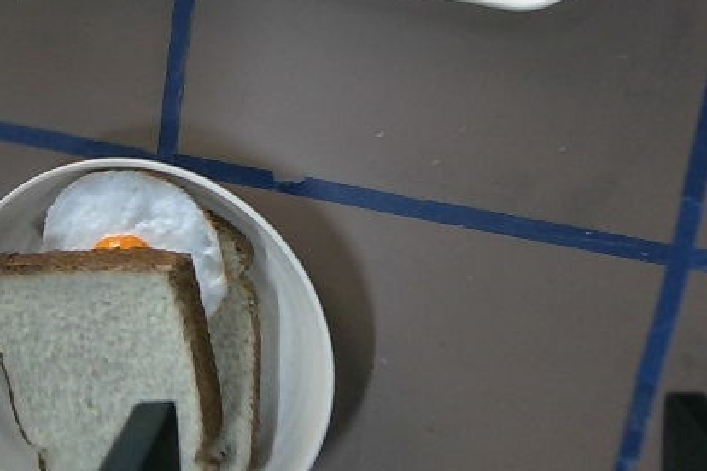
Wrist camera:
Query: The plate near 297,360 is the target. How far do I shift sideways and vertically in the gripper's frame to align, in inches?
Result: Move 1.6in to the left and 3.3in down.
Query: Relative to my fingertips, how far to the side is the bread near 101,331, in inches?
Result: 5.1in to the left, more or less.
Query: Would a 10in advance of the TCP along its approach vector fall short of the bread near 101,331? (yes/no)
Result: No.
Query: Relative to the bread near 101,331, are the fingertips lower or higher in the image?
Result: The fingertips are lower in the image.
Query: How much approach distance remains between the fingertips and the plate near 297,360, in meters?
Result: Approximately 0.225m.
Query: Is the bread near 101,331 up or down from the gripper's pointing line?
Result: The gripper should go down.
